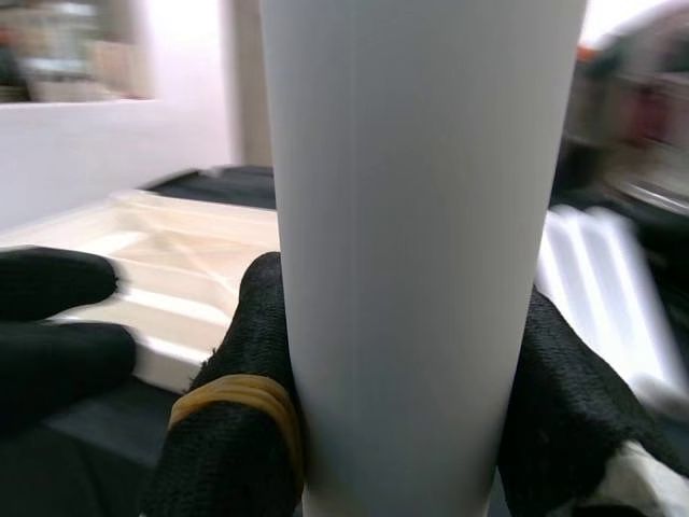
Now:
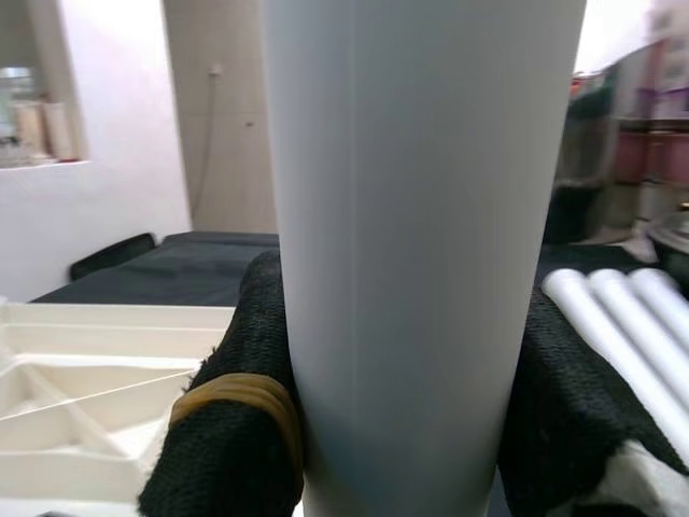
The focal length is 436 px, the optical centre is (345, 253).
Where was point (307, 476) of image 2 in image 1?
on the gripper
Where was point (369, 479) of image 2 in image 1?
on the gripper
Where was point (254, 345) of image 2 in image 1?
on the gripper
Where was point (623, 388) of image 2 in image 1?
on the gripper
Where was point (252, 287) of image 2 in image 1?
on the gripper
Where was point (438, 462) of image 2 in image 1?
on the gripper
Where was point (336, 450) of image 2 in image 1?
on the gripper
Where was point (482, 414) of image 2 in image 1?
on the gripper
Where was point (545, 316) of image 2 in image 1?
on the gripper
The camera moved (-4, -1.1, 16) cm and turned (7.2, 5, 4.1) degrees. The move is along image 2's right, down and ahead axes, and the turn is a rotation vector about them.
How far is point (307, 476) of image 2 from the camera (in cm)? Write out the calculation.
Same point in image 1: it moves with the camera, so can't triangulate
Depth by eye ≈ 6.8 cm
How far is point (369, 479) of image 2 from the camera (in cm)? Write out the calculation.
Same point in image 1: it moves with the camera, so can't triangulate
Depth by eye ≈ 6.1 cm
